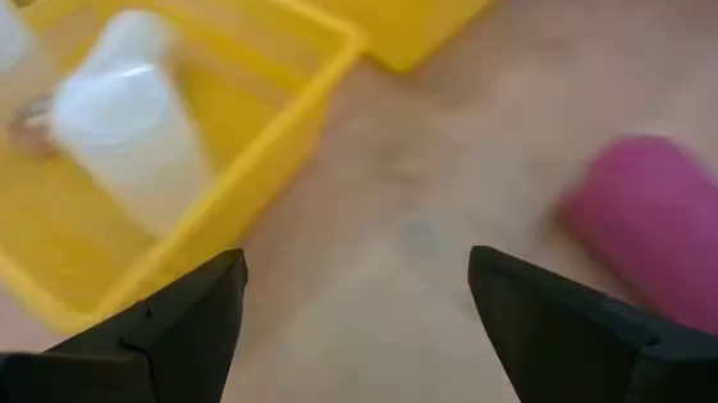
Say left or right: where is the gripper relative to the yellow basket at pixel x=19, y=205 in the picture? right
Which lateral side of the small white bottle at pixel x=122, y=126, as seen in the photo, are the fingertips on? right
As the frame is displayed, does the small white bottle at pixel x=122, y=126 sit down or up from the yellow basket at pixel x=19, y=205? up
